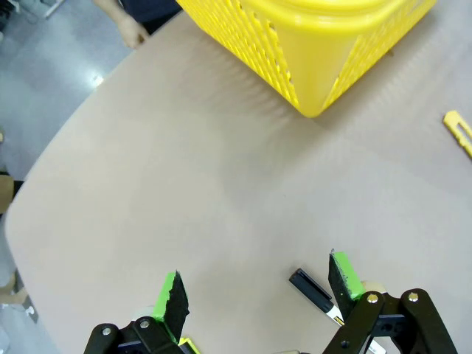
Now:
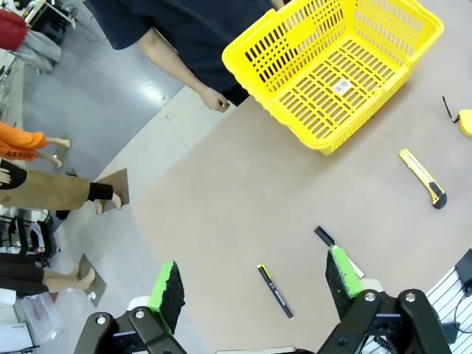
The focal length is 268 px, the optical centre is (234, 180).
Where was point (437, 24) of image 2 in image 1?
out of view
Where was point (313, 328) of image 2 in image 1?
out of view
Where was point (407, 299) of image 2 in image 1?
on the gripper
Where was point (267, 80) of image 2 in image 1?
out of view
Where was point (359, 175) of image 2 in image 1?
[378, 158]
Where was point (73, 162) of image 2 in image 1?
[5, 158]
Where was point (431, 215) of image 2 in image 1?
out of view
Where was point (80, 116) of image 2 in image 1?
[13, 106]
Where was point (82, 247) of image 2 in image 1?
hidden
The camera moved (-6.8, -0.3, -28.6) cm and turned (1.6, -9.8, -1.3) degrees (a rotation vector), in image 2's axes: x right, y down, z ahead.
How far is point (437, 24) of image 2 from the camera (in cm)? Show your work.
In image 1: out of view, so can't triangulate
Estimated depth ≈ 30.4 cm
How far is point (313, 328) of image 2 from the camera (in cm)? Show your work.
In image 1: out of view, so can't triangulate
Estimated depth ≈ 46.8 cm
